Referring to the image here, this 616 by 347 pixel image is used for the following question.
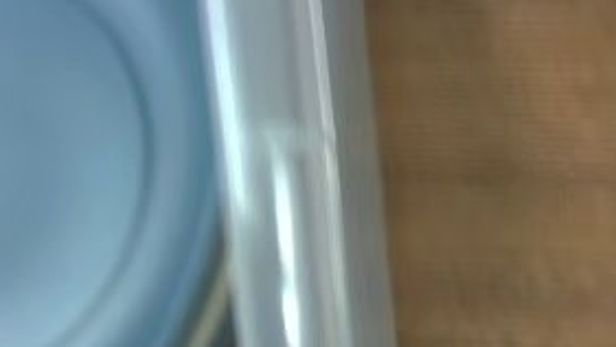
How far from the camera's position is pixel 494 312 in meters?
0.197

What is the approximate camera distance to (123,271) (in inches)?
7.78

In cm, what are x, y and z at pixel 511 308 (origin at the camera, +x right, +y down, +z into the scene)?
(5.8, 3.9, 19.6)

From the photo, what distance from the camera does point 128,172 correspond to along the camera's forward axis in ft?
0.650

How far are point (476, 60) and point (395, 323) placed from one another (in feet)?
0.261

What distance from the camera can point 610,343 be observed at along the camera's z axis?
0.187 meters

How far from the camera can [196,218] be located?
0.625 ft

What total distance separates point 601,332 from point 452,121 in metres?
0.073

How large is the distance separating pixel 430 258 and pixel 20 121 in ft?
0.386

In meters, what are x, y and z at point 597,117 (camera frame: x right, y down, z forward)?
(0.080, -0.016, 0.189)

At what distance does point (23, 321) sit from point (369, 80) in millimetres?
116

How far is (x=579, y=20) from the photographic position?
19.0 cm

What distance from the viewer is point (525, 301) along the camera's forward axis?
0.195 metres

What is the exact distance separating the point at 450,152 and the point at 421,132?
1.0cm

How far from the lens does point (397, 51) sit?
206 mm

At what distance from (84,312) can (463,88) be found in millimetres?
120

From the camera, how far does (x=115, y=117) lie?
0.199m

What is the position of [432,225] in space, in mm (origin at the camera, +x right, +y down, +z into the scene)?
(36, 15, 203)
